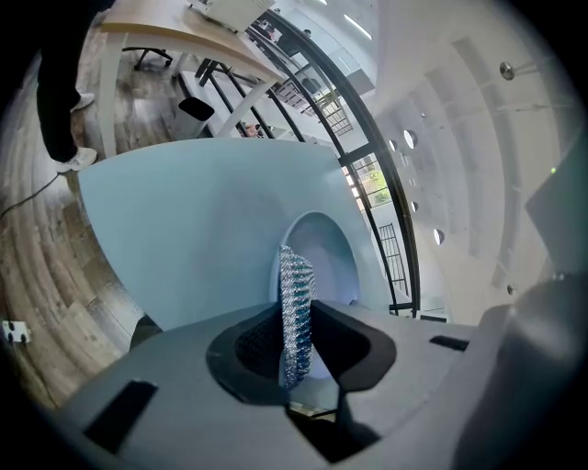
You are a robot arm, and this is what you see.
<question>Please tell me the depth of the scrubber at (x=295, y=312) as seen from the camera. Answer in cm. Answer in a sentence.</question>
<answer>The camera is 8.6cm from the scrubber at (x=295, y=312).</answer>
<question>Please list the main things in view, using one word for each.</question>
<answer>Table, plate, scrubber, gripper, desk, person, windows, ceiling</answer>
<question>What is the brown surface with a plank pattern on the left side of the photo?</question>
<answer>A wooden floor</answer>
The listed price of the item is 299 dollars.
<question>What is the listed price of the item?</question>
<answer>299 dollars</answer>
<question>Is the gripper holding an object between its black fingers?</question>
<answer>Yes, it is.</answer>
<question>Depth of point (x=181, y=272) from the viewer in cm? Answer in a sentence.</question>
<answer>It's about 8.5cm away.</answer>
